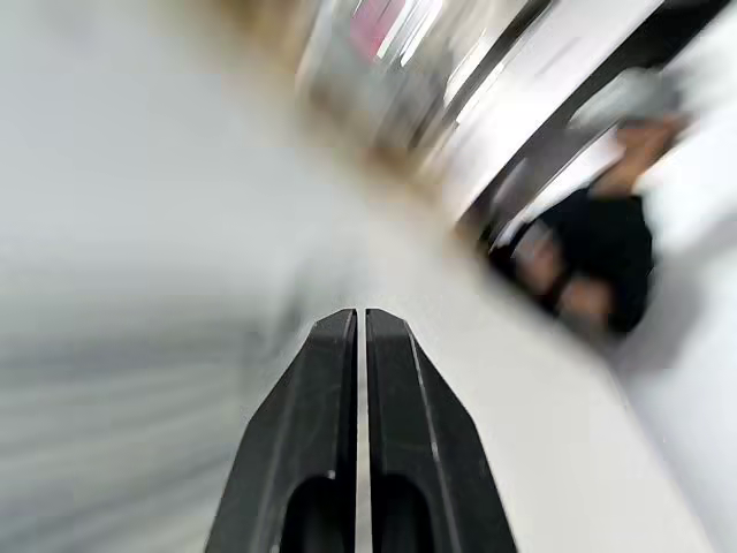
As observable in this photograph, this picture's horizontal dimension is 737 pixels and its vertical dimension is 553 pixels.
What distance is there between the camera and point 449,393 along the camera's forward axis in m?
0.065

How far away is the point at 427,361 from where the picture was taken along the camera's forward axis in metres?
0.071

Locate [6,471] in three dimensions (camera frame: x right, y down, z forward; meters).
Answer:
(-0.099, 0.048, 0.093)

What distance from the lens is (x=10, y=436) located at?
0.321 feet

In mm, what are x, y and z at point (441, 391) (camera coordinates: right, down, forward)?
(14, 17, 65)

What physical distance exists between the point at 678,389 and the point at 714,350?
0.122 metres

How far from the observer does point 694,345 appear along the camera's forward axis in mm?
852

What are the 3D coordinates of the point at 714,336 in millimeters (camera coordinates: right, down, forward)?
(833, 94, 829)

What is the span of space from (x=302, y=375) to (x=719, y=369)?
1.106 m

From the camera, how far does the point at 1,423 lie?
0.098 m

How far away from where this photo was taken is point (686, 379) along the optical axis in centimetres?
83.0

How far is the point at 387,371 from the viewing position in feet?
0.224

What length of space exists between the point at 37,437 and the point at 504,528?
12.8 cm

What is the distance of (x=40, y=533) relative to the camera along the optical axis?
0.090 metres

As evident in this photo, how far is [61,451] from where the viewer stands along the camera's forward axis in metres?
0.103
